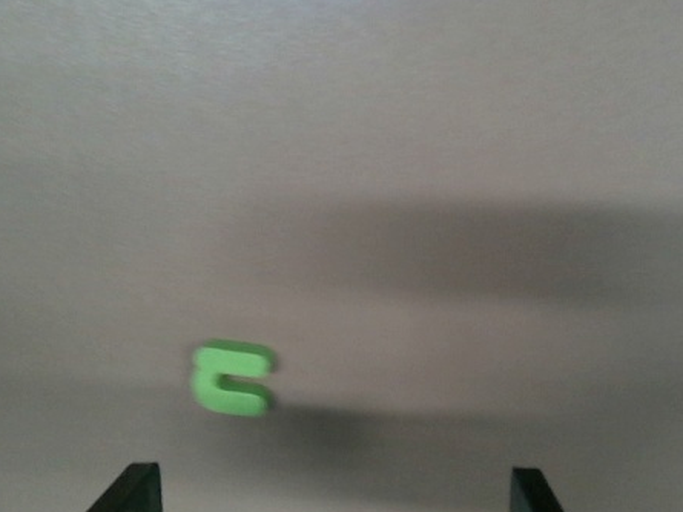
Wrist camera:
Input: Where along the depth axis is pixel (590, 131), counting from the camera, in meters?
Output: 0.180 meters.
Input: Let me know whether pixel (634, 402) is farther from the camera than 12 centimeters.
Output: Yes.
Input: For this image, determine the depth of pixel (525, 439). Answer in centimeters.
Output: 20.4 centimeters.
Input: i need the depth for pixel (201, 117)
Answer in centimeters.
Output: 19.0 centimeters.
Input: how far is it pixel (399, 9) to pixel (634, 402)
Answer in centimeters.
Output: 15.1 centimeters.
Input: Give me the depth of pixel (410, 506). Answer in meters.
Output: 0.214 meters.
